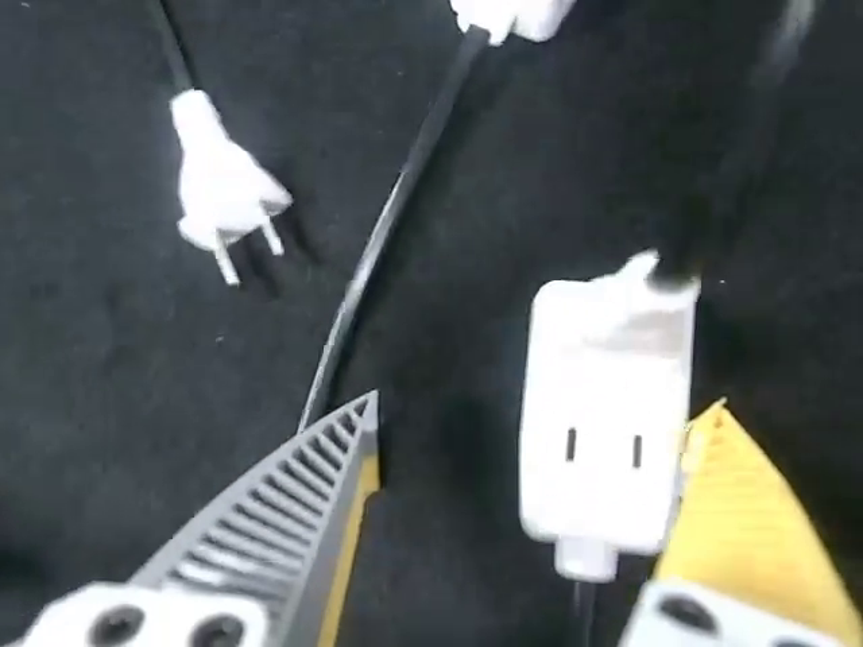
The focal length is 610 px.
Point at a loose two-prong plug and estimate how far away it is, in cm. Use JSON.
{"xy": [221, 188], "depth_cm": 14.1}
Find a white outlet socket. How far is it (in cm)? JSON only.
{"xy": [599, 432], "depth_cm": 11.7}
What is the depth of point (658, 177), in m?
0.141
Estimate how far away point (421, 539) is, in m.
0.136
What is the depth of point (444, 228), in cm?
14.6
